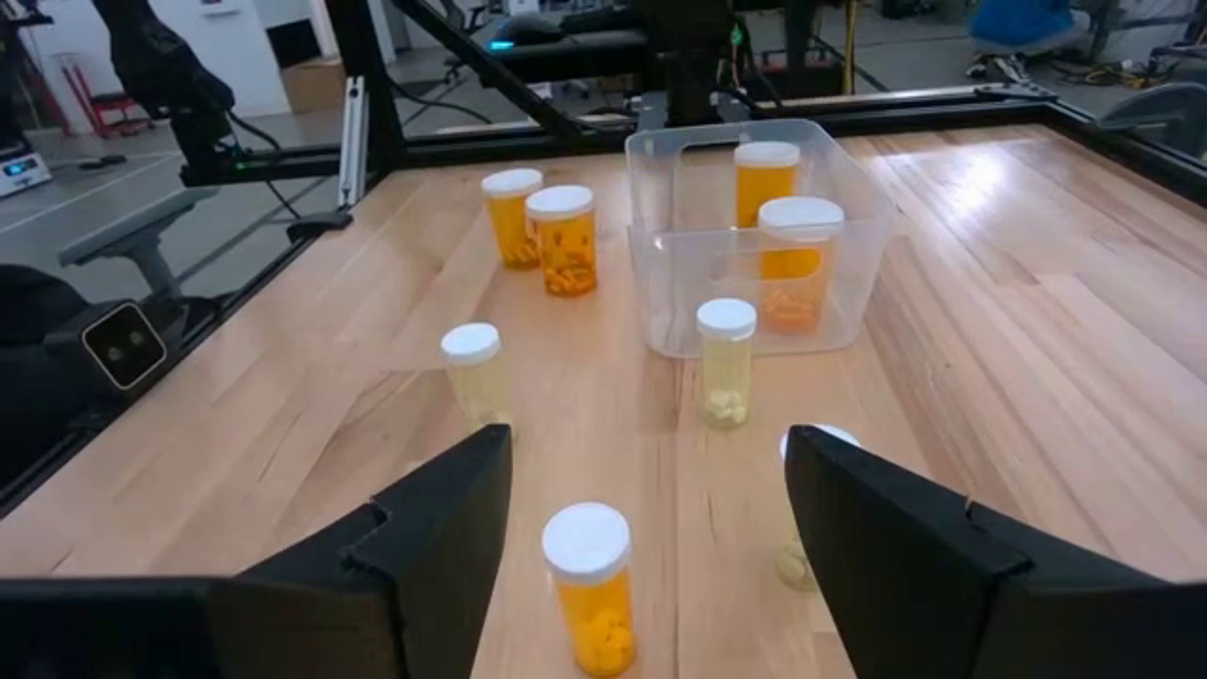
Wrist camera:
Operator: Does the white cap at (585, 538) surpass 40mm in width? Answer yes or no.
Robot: no
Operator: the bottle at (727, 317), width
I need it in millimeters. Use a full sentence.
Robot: The width of the bottle at (727, 317) is 21mm.
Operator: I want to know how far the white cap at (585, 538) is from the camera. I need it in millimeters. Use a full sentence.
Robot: The white cap at (585, 538) lies at roughly 171mm from the camera.
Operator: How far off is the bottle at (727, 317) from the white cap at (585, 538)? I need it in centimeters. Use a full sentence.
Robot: Taking depth into account, the white cap at (585, 538) and the bottle at (727, 317) are 13.5cm apart.
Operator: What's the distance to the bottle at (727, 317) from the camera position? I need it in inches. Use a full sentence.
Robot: The bottle at (727, 317) sits 10.7in from the camera.
